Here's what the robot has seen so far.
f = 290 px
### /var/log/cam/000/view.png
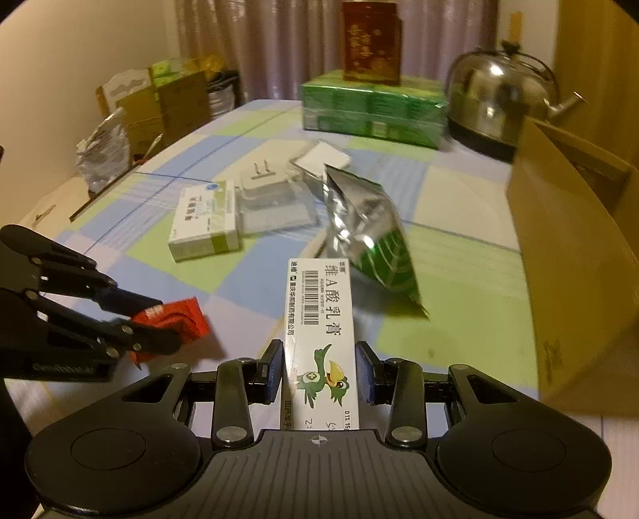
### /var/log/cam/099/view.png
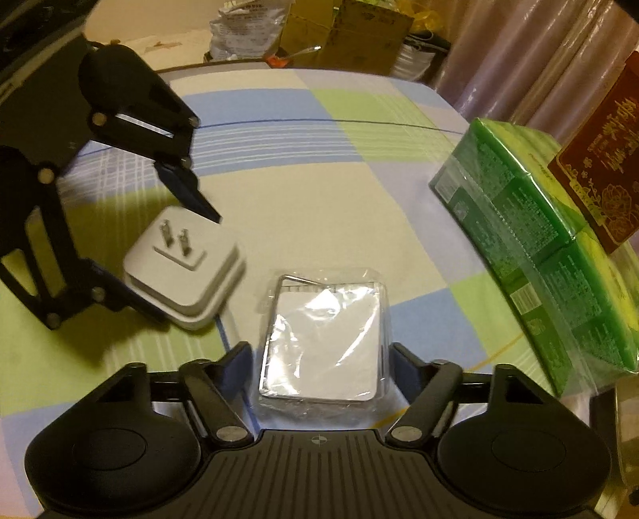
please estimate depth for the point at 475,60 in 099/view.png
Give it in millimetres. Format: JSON {"answer_mm": 917}
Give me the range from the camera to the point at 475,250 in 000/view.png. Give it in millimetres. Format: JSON {"answer_mm": 288}
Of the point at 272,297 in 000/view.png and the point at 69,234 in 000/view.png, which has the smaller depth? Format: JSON {"answer": "point at 272,297 in 000/view.png"}
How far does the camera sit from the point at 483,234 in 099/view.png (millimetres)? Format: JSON {"answer_mm": 239}
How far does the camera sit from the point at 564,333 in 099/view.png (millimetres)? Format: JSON {"answer_mm": 184}
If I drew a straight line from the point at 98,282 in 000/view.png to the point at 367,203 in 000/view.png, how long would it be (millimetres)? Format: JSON {"answer_mm": 233}
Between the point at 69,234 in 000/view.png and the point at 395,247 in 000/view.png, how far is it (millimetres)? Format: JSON {"answer_mm": 451}
